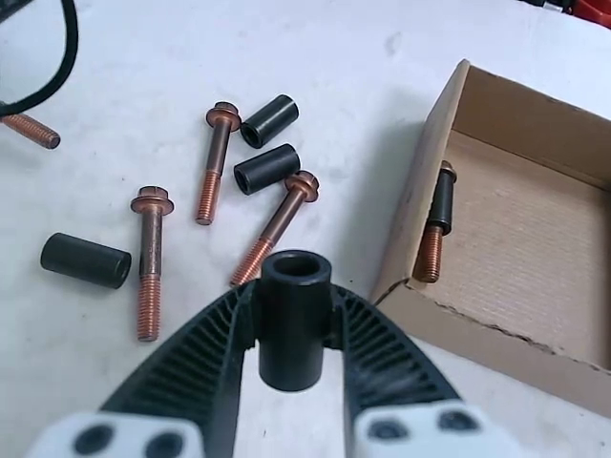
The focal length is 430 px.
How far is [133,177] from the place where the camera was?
24.3cm

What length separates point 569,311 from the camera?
245 mm

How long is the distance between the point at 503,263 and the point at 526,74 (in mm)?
188

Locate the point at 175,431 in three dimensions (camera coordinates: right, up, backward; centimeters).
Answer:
(-2.4, -3.5, -7.4)

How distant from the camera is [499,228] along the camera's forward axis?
0.862 feet

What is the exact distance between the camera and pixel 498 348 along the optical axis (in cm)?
20.0

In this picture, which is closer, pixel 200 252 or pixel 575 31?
pixel 200 252

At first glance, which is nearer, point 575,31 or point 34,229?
point 34,229

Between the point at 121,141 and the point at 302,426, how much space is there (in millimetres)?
186

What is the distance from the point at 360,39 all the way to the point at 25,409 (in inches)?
12.35

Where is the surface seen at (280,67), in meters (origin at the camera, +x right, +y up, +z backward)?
(-0.024, 0.114, -0.305)

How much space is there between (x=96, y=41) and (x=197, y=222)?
0.157m

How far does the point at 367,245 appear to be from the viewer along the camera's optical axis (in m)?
0.245

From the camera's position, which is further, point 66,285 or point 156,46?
point 156,46

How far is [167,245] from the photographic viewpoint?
22.5 centimetres

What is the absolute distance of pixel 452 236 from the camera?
10.01 inches

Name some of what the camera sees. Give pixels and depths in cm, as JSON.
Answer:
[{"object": "held sleeve", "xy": [288, 329], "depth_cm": 12.3}, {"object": "cardboard box", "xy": [420, 204], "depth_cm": 20.7}, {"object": "lone sleeve", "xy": [87, 260], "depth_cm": 19.8}]

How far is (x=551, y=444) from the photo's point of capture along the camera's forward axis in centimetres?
21.2
